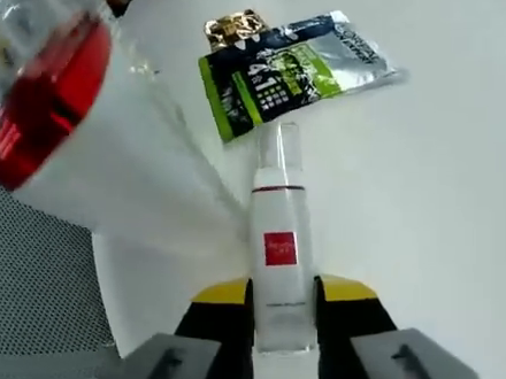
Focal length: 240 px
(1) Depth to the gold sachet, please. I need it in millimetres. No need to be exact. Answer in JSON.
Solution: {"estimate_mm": 228}
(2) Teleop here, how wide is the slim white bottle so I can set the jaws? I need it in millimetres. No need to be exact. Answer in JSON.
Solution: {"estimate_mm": 28}
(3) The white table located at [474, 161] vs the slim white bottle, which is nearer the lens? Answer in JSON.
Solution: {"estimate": "slim white bottle"}
